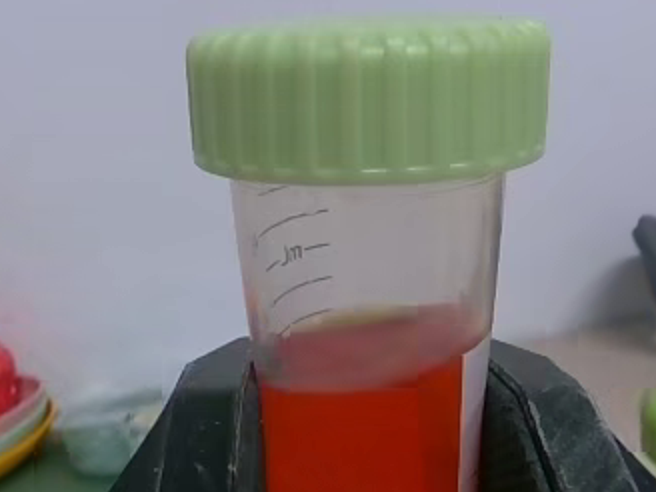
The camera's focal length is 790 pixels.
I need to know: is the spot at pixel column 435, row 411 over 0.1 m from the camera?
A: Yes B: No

B

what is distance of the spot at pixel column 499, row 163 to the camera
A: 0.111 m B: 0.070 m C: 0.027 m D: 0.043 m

B

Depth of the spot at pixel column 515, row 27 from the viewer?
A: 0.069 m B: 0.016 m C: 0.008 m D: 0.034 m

A

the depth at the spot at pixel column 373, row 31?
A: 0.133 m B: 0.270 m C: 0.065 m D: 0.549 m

C

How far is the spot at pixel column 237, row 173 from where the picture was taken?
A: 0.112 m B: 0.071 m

B

